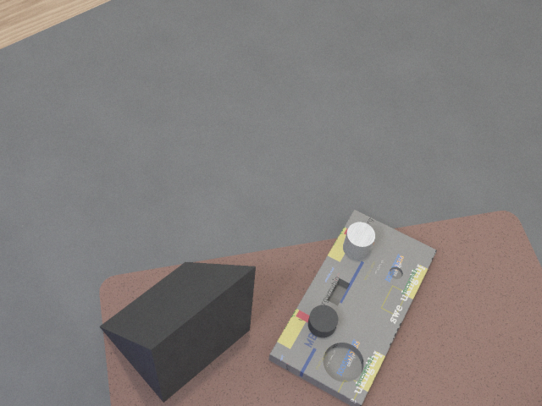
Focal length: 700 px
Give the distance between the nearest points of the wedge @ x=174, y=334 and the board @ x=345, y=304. 2.8 cm
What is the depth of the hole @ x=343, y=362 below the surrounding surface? 1.1 cm
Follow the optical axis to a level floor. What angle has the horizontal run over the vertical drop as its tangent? 32°
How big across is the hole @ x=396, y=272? 1.3 cm
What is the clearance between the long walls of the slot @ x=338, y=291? 1.1 cm
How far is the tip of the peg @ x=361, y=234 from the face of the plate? 2.6 cm
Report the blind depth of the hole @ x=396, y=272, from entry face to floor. 0.5 cm
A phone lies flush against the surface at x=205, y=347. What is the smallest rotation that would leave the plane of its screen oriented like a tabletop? 90°
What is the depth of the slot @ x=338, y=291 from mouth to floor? 1.3 cm
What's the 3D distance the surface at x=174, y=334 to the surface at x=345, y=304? 19.1 cm
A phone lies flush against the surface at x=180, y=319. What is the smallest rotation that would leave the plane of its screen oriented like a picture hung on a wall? 36°
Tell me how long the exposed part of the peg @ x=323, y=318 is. 1.3 cm
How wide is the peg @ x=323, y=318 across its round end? 2.5 cm
